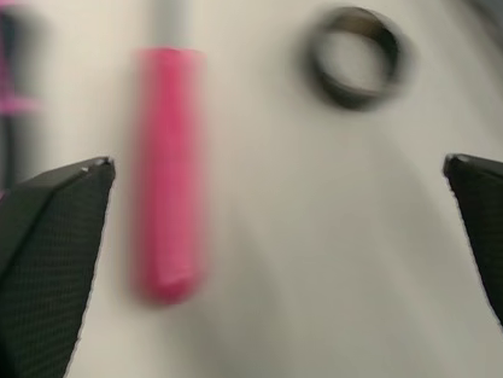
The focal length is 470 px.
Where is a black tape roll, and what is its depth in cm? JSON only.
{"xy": [355, 21], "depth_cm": 18.2}
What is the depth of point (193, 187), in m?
0.152
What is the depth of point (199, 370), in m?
0.140
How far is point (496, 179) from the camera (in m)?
0.082
